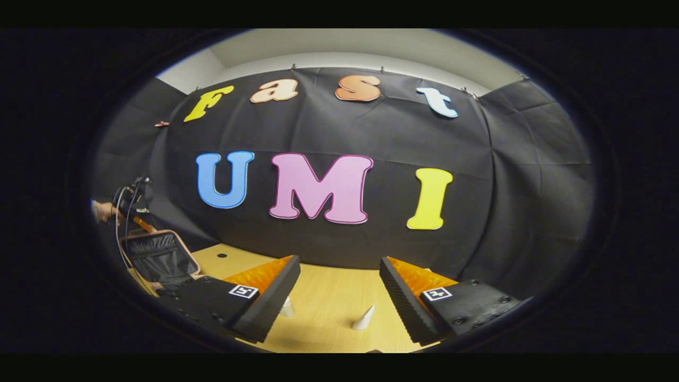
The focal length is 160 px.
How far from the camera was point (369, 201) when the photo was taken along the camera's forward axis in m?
0.573

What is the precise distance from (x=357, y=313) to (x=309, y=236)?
0.379 m

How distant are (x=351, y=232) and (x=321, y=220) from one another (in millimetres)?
125

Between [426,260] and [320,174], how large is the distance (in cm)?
63.4

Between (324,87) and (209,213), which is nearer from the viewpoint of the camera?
(324,87)

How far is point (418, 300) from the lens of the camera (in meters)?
0.066

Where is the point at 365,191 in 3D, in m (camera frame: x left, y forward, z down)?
(-0.092, 0.566, -0.050)

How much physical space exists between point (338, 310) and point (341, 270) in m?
0.269

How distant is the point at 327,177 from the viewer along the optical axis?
0.556 m

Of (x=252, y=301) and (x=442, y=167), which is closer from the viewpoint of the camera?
(x=252, y=301)

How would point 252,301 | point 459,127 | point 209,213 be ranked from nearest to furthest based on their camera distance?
point 252,301 < point 459,127 < point 209,213

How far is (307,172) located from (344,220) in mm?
236

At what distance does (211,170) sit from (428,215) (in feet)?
3.254

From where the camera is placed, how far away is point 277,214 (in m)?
0.589

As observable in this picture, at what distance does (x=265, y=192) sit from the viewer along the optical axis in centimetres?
57.3

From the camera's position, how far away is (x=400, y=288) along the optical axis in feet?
0.279

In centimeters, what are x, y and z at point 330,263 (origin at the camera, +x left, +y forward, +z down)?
(3.9, 63.9, 28.7)

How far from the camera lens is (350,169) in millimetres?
549

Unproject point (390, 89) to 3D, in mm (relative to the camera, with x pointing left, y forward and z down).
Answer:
(-222, 487, -573)

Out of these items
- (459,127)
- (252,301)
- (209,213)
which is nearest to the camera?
(252,301)

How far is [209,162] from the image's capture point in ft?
1.744

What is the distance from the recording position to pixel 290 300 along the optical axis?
0.413 m
